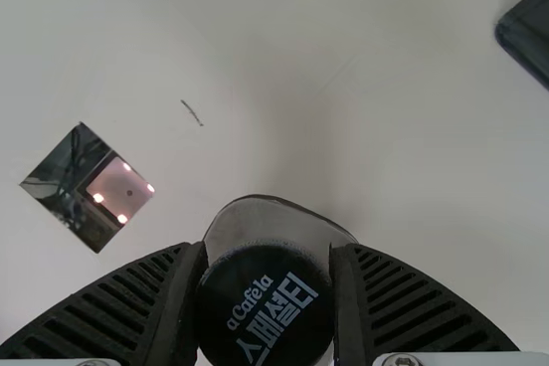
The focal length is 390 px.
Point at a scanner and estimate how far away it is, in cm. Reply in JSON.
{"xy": [89, 185], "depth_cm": 26.5}
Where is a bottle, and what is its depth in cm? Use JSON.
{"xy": [266, 314], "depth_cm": 10.1}
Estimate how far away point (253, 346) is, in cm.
10.2
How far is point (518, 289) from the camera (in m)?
0.276
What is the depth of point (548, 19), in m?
0.242
